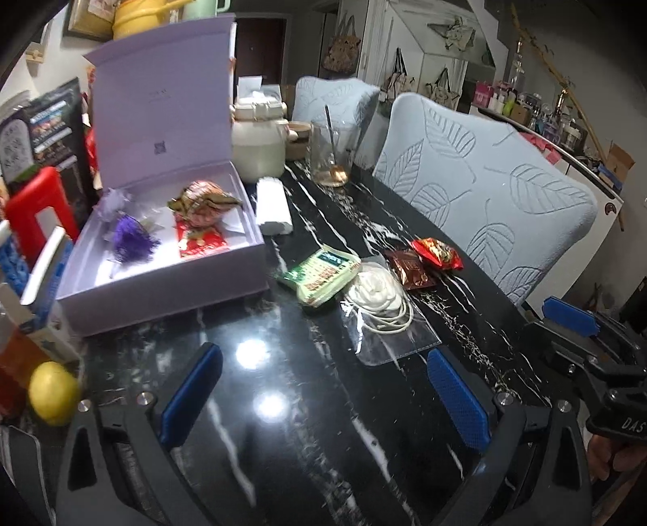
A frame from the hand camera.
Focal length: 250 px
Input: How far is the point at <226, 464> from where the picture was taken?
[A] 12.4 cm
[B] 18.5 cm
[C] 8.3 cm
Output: [A]
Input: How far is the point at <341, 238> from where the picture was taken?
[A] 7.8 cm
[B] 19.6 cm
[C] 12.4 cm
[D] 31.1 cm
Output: [D]
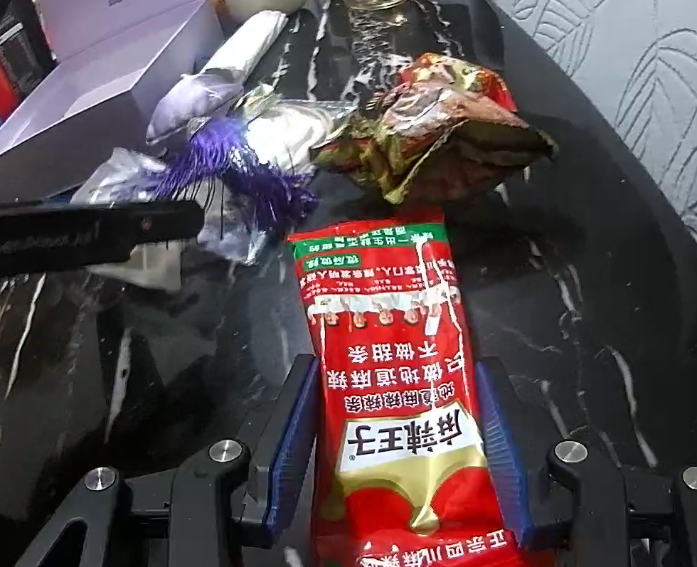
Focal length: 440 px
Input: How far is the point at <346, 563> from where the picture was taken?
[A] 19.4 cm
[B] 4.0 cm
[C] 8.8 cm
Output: [C]
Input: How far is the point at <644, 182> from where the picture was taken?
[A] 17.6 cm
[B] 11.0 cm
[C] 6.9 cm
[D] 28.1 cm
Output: [A]
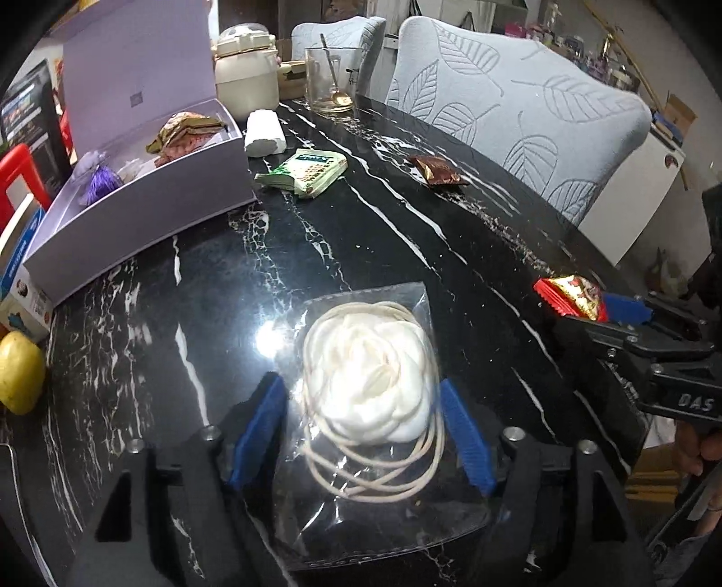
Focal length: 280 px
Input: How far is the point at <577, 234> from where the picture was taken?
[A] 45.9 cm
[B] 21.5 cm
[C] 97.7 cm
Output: [B]
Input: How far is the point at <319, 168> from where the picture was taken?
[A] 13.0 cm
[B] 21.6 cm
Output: [B]
